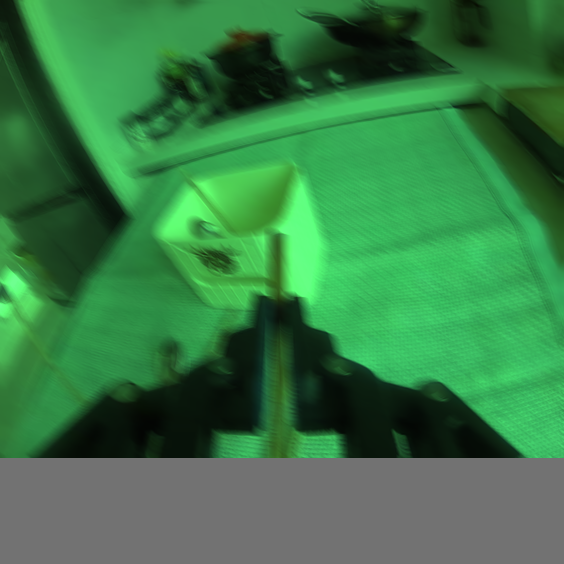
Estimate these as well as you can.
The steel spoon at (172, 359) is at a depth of 13 inches.
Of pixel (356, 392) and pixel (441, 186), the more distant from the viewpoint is pixel (441, 186).
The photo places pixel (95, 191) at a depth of 35 inches.
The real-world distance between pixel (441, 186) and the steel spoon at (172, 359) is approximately 18 inches.
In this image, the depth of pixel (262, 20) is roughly 40 inches.
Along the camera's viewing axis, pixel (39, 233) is 45 inches out.
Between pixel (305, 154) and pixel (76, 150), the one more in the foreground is pixel (305, 154).
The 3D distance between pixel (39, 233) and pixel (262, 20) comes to 54 inches.
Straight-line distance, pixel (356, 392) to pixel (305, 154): 24 inches.
